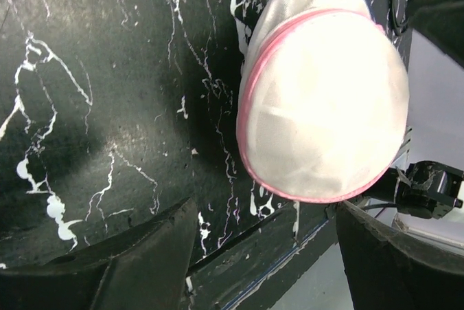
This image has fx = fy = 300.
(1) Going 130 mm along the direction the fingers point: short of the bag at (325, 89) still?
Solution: No
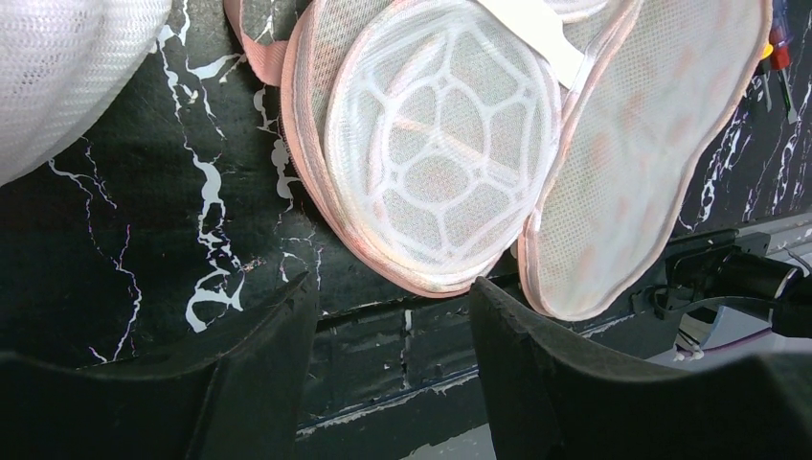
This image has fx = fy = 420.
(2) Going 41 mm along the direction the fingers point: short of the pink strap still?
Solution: Yes
